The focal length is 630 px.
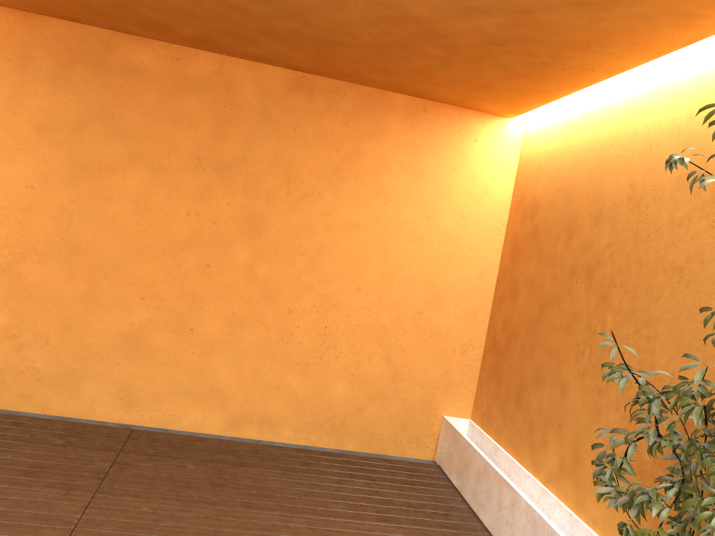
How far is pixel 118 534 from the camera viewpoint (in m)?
3.31

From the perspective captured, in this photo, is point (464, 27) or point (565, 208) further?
point (565, 208)

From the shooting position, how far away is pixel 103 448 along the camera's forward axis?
174 inches

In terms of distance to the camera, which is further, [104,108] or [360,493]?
[104,108]

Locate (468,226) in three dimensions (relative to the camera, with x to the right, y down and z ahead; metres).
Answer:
(0.94, -0.35, 5.34)

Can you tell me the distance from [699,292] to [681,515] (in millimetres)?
1062

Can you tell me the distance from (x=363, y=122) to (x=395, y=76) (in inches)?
22.6

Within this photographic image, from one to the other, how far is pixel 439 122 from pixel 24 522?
4.01 m

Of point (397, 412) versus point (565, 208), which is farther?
point (397, 412)

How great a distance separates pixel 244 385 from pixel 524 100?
123 inches

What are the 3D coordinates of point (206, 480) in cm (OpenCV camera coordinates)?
(-100, 141, 418)

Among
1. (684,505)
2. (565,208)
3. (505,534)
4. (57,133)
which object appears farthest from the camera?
(57,133)

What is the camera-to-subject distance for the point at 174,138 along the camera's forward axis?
193 inches

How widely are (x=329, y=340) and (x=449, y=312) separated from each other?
1.05m

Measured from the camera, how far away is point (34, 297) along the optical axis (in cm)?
483

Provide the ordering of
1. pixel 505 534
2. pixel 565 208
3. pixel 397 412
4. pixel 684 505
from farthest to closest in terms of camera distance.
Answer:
pixel 397 412
pixel 565 208
pixel 505 534
pixel 684 505

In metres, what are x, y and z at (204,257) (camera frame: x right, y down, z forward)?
(-1.22, -0.08, 5.00)

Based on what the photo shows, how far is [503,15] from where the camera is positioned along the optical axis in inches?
126

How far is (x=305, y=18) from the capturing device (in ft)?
12.3

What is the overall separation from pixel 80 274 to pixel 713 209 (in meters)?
4.28

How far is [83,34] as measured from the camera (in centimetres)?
475

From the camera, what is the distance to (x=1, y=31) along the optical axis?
4662mm

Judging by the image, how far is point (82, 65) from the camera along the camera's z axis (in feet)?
15.6
